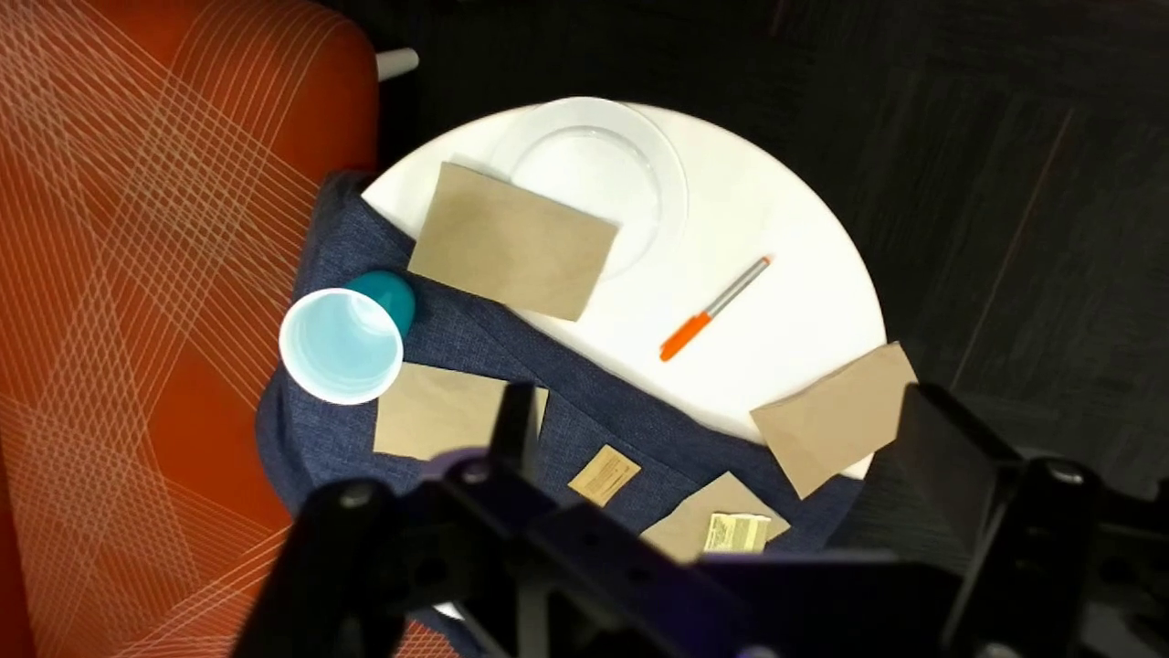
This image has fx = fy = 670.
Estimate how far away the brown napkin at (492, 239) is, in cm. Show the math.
Real size: about 16.4 cm
Edges: (426, 215), (598, 277)
Apparent size = sqrt((598 - 426)^2 + (277 - 215)^2) = 183 px
Distance = focal length * real size / apparent size = 670 * 16.4 / 183 = 60.0 cm
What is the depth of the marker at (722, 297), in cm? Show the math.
Real size: about 13.7 cm
Edges: (660, 358), (766, 256)
Apparent size = sqrt((766 - 660)^2 + (358 - 256)^2) = 147 px
Distance = focal length * real size / apparent size = 670 * 13.7 / 147 = 62.4 cm
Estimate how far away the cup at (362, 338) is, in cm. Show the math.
Real size: about 11.5 cm
Edges: (285, 366), (412, 321)
Apparent size = sqrt((412 - 285)^2 + (366 - 321)^2) = 135 px
Distance = focal length * real size / apparent size = 670 * 11.5 / 135 = 57.1 cm
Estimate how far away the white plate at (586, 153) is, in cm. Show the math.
Real size: about 17.1 cm
Edges: (535, 108), (672, 247)
Apparent size = sqrt((672 - 535)^2 + (247 - 108)^2) = 195 px
Distance = focal length * real size / apparent size = 670 * 17.1 / 195 = 58.8 cm
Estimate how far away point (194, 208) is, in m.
0.870
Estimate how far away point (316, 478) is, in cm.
70.3
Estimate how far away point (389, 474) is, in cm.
69.9
